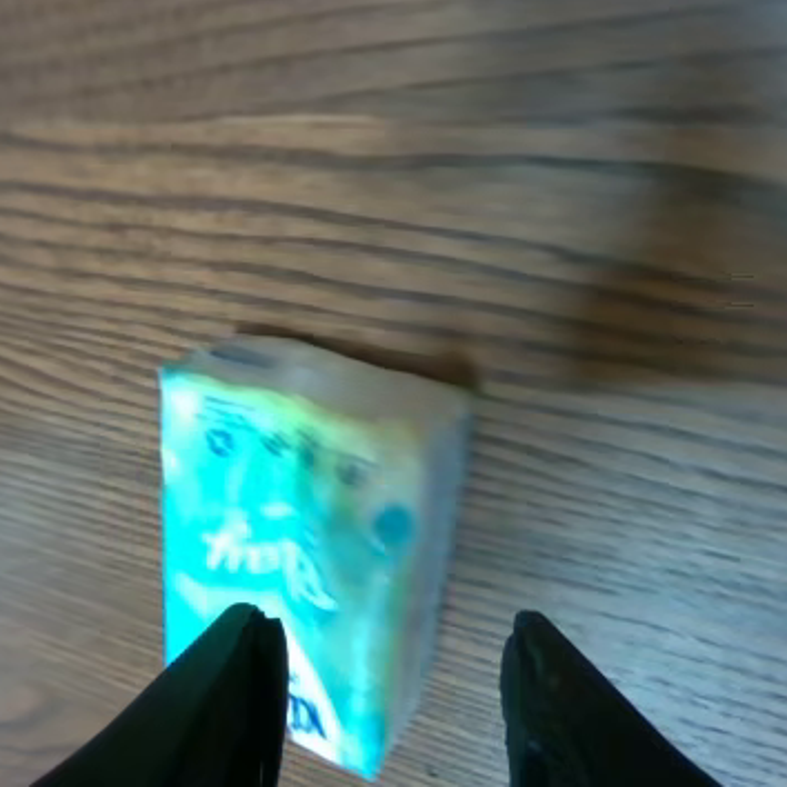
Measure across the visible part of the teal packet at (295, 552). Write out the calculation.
Physical size: about 5.4 cm
Endpoints: (163, 529), (444, 578)
Apparent size = sqrt((444 - 163)^2 + (578 - 529)^2) = 285 px
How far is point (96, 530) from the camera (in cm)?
18.4
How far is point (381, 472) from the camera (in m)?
0.117
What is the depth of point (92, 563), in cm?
18.9
